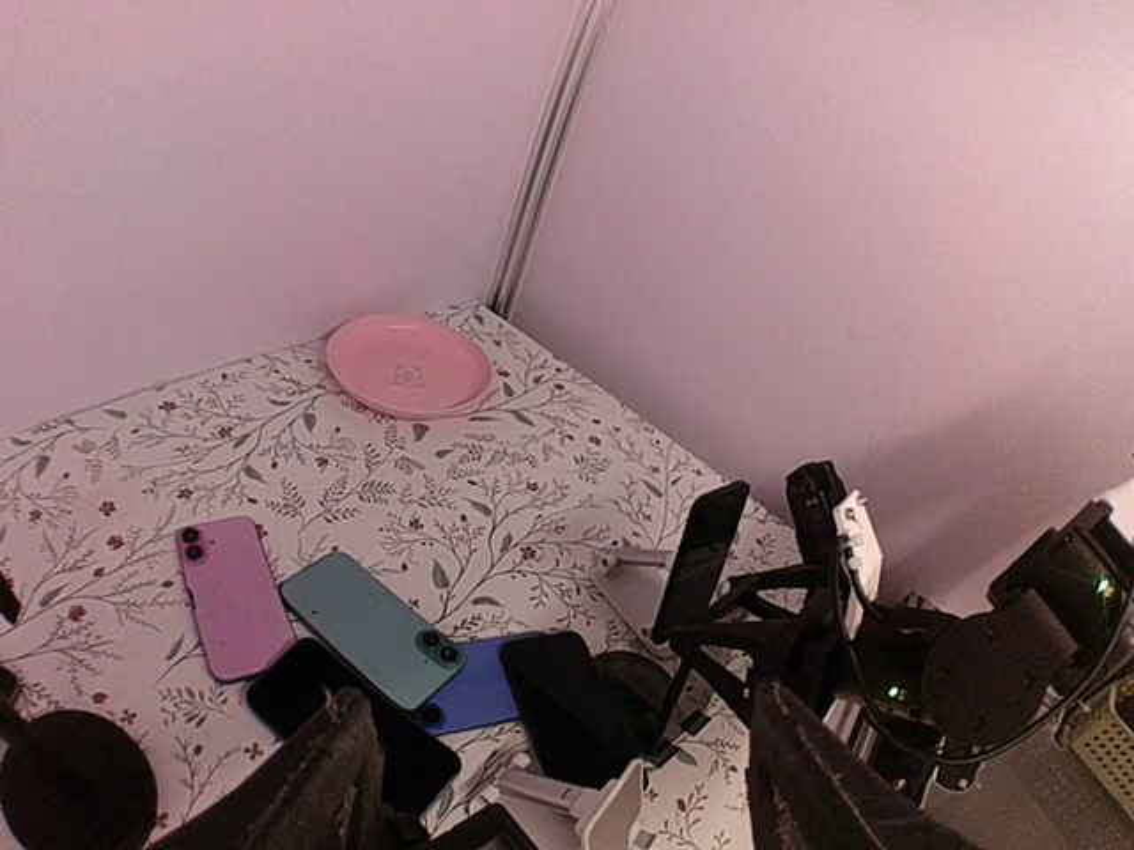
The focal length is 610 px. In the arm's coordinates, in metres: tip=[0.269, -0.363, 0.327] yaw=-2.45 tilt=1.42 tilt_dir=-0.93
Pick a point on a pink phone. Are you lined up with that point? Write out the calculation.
Pink phone: pixel (245, 633)
Spot straight below the gripper: below the picture
Gap right in the picture ≈ -0.137 m
Gap up in the picture ≈ 0.175 m
Picture right, in the arm's axes = (cos(yaw), sin(yaw)) = (cos(-2.45), sin(-2.45)) = (-0.770, -0.638)
Picture up, in the arm's axes = (-sin(yaw), cos(yaw)) = (0.638, -0.770)
Move = gap right * picture right + gap up * picture up = -0.137 * (-0.770, -0.638) + 0.175 * (0.638, -0.770) = (0.217, -0.047) m
Target = tip + move = (0.269, -0.363) + (0.217, -0.047) = (0.486, -0.410) m
Distance to move = sqrt(0.217^2 + (-0.047)^2) = 0.222 m
Lined up (within 0.02 m)? 0.222 >= 0.02, so no
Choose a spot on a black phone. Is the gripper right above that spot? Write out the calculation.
Black phone: pixel (289, 691)
Spot straight below the gripper: below the picture
Gap right in the picture ≈ -0.090 m
Gap up in the picture ≈ 0.137 m
Picture right, in the arm's axes = (cos(yaw), sin(yaw)) = (cos(-2.45), sin(-2.45)) = (-0.770, -0.638)
Picture up, in the arm's axes = (-sin(yaw), cos(yaw)) = (0.638, -0.770)
Move = gap right * picture right + gap up * picture up = -0.090 * (-0.770, -0.638) + 0.137 * (0.638, -0.770) = (0.157, -0.048) m
Target = tip + move = (0.269, -0.363) + (0.157, -0.048) = (0.426, -0.411) m
Distance to move = sqrt(0.157^2 + (-0.048)^2) = 0.164 m
Lined up (within 0.02 m)? 0.164 >= 0.02, so no
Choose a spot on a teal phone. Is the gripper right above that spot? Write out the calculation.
Teal phone: pixel (360, 618)
Spot straight below the gripper: below the picture
Gap right in the picture ≈ -0.055 m
Gap up in the picture ≈ 0.212 m
Picture right, in the arm's axes = (cos(yaw), sin(yaw)) = (cos(-2.45), sin(-2.45)) = (-0.770, -0.638)
Picture up, in the arm's axes = (-sin(yaw), cos(yaw)) = (0.638, -0.770)
Move = gap right * picture right + gap up * picture up = -0.055 * (-0.770, -0.638) + 0.212 * (0.638, -0.770) = (0.178, -0.128) m
Target = tip + move = (0.269, -0.363) + (0.178, -0.128) = (0.447, -0.491) m
Distance to move = sqrt(0.178^2 + (-0.128)^2) = 0.219 m
Lined up (within 0.02 m)? 0.219 >= 0.02, so no
